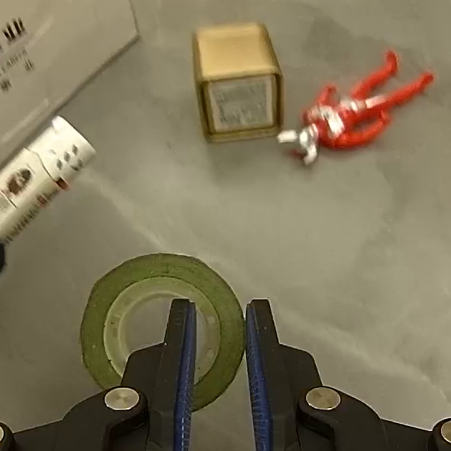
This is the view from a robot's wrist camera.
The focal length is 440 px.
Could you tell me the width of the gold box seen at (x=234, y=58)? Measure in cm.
About 4.5 centimetres across.
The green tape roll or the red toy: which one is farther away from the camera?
The red toy is more distant.
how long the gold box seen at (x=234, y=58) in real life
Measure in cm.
It's 7.0 centimetres long.
